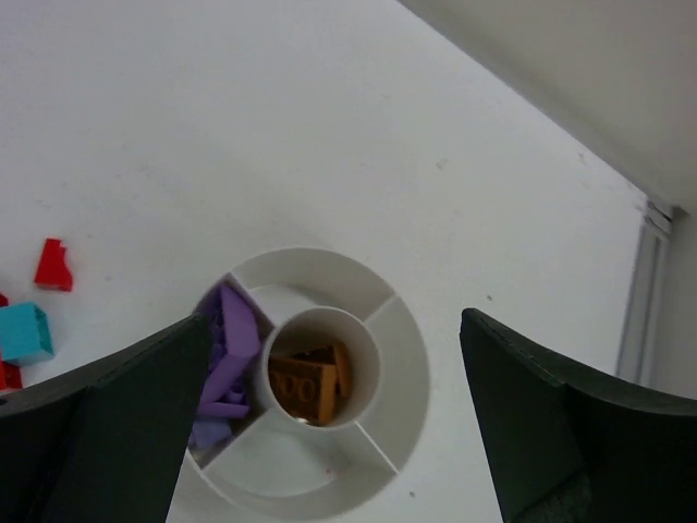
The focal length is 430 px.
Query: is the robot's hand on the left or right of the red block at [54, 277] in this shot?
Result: right
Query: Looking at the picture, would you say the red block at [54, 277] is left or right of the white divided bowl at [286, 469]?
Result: left
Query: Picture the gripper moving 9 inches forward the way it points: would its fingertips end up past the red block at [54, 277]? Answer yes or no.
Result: yes
